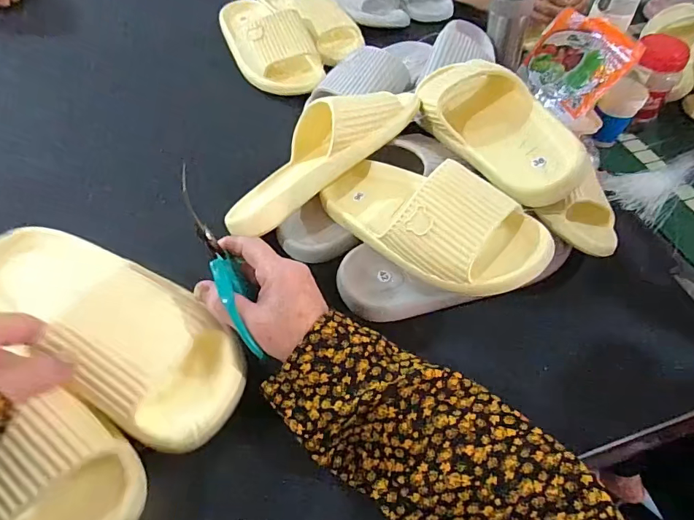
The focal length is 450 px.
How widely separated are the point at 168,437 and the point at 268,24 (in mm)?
578

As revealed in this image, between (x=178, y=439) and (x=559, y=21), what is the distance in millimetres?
800

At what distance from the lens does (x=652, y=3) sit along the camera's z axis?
1120 mm

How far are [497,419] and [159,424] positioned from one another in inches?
9.53

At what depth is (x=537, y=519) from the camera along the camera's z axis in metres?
0.274

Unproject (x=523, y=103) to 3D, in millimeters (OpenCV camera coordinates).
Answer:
(188, -166, 469)

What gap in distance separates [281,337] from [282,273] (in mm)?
48

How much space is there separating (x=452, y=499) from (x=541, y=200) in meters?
0.275

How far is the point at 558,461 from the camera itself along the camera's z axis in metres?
0.288

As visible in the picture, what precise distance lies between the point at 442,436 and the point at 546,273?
246 millimetres

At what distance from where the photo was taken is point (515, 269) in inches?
14.47

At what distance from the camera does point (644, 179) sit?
708mm

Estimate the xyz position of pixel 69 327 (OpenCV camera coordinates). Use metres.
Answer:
(-0.191, 0.047, 0.327)

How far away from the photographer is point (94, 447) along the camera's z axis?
0.307 m

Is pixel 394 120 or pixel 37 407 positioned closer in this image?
pixel 37 407

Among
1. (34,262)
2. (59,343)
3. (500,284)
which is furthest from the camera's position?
(34,262)

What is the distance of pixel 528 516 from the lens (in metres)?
0.275

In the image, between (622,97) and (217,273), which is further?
(622,97)

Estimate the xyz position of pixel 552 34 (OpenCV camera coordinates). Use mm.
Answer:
(335, -367, 718)

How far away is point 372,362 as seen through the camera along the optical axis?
33.7 centimetres

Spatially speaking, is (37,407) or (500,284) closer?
(37,407)

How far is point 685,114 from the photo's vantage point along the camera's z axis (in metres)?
0.843

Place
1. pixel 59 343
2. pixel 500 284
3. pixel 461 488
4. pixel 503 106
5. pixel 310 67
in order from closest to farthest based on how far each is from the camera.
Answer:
1. pixel 461 488
2. pixel 59 343
3. pixel 500 284
4. pixel 503 106
5. pixel 310 67
